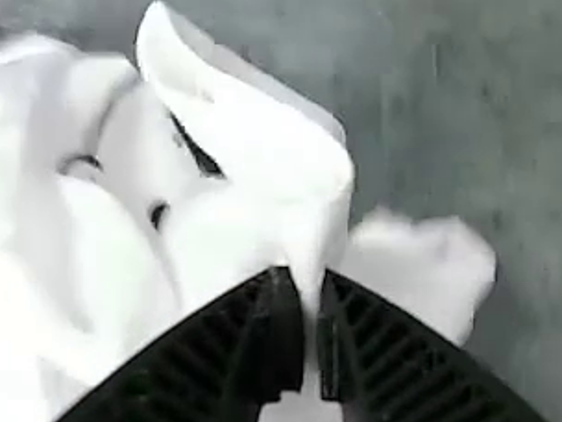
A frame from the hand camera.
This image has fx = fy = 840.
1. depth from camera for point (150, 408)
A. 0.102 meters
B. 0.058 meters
A
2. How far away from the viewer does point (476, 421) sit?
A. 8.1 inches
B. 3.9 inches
B
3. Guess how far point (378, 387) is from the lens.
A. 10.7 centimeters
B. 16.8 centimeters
A
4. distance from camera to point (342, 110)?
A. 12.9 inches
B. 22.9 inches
A
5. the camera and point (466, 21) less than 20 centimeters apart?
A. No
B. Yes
A
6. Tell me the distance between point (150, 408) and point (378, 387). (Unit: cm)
2.8 centimeters.
